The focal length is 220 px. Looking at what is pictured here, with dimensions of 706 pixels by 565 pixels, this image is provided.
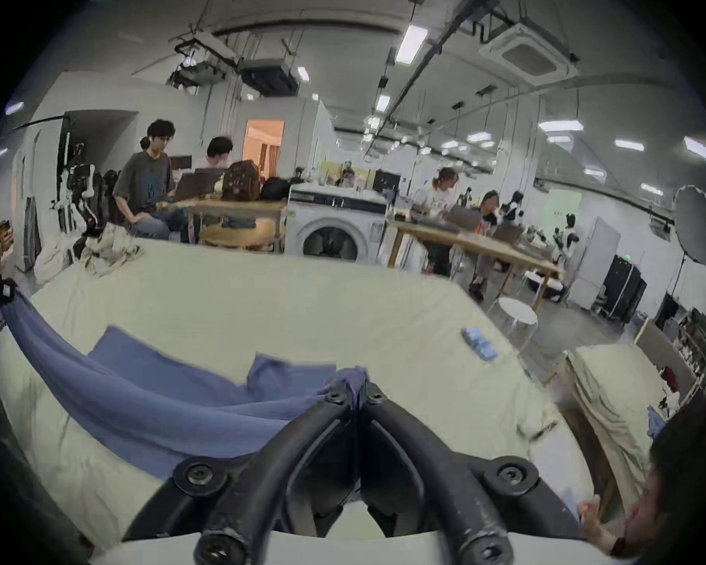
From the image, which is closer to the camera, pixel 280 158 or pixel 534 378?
pixel 534 378

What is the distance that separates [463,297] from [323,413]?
94.4 centimetres

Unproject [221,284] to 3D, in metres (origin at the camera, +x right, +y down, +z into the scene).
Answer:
(-0.435, 0.004, 0.649)

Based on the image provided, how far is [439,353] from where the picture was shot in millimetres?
535

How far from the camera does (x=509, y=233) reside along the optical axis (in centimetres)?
166.9

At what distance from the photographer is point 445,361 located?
1.671 ft

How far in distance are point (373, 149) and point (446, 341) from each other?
779.6cm

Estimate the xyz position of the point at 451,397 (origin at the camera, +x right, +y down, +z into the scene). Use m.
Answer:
(0.215, 0.249, 0.406)

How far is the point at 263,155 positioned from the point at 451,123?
6.542 meters

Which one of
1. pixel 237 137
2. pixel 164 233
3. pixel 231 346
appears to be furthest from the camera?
pixel 237 137

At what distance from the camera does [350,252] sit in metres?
1.407

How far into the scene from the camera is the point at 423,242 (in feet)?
7.111

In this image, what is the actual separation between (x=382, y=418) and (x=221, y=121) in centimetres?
665.3

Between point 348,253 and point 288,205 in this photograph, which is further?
point 348,253

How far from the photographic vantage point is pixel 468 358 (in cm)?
53.1

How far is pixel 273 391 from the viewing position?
34.8 cm

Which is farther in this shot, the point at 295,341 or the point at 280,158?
the point at 280,158

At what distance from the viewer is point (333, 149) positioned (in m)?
6.637

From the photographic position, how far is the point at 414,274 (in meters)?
1.007

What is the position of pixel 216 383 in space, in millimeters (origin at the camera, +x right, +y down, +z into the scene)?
(-254, 185, 331)

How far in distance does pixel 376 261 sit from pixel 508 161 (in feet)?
19.390

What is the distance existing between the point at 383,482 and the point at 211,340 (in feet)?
1.644

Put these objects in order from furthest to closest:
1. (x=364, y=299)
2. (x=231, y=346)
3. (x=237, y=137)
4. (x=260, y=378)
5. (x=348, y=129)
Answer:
(x=348, y=129), (x=237, y=137), (x=364, y=299), (x=231, y=346), (x=260, y=378)
